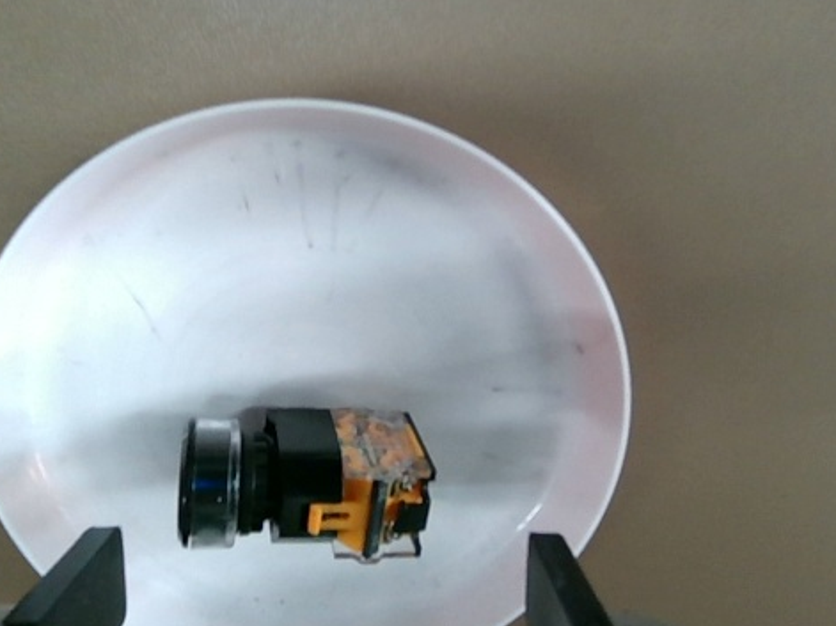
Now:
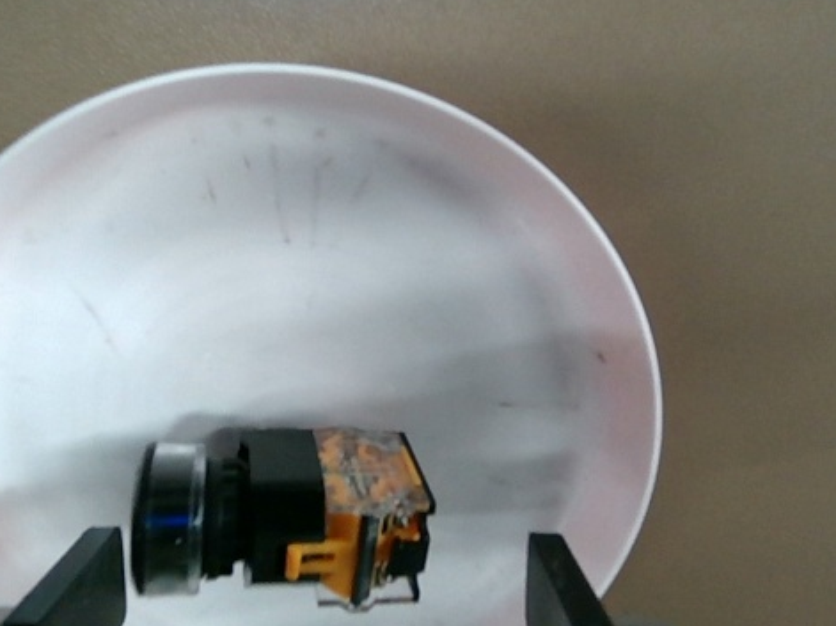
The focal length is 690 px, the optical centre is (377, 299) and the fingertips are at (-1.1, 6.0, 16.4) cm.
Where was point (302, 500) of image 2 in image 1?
[322, 468]
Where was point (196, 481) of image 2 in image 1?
[233, 450]
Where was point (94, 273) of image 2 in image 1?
[143, 272]
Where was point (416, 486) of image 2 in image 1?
[419, 457]
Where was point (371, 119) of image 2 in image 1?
[385, 143]
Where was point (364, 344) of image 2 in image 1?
[374, 335]
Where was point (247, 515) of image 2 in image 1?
[276, 479]
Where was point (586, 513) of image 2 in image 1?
[566, 483]
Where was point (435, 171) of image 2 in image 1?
[439, 186]
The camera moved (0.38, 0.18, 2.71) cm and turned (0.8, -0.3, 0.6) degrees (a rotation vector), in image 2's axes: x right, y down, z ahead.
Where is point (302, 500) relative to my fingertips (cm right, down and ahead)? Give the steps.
In image 1: (322, 468)
Lens distortion: small
Without the rotation = (322, 468) rotated by (-0.8, 0.3, -0.6) degrees = (327, 479)
Disparity in x = 327 - 302 = 25 px
Pixels from centre = 327 - 377 = -50 px
Depth = (focal length * move right - pixels from centre * move ahead) / disparity = (690 * 0.38 - (-50) * 2.71) / 25 = (262.2 - (-135.5)) / 25 = 397.7 / 25 = 15.9 cm
Right of the camera = (x - centre x) * depth / focal length = (302 - 377) * 15.9 / 690 = -1.7 cm
Down from the camera = (y - centre y) * depth / focal length = (500 - 299) * 15.9 / 690 = 4.6 cm
From the fingertips = (right, down, depth) - fingertips = (-1.7, 4.6, 15.9) - (-1.1, 6.0, 16.4) = (-0.6, -1.4, -0.5) cm
Is that point where the fingertips would close? maybe
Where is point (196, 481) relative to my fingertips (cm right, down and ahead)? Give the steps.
In image 1: (233, 450)
Lens distortion: small
Without the rotation = (233, 450) rotated by (-0.8, 0.3, -0.6) degrees = (238, 461)
Disparity in x = 238 - 196 = 42 px
Pixels from centre = 238 - 377 = -139 px
Depth = (focal length * move right - pixels from centre * move ahead) / disparity = (690 * 0.38 - (-139) * 2.71) / 42 = (262.2 - (-376.69)) / 42 = 638.89 / 42 = 15.2 cm
Right of the camera = (x - centre x) * depth / focal length = (196 - 377) * 15.2 / 690 = -4.0 cm
Down from the camera = (y - centre y) * depth / focal length = (481 - 299) * 15.2 / 690 = 4.0 cm
From the fingertips = (right, down, depth) - fingertips = (-4.0, 4.0, 15.2) - (-1.1, 6.0, 16.4) = (-2.9, -2.0, -1.2) cm
Is that point where the fingertips would close? no
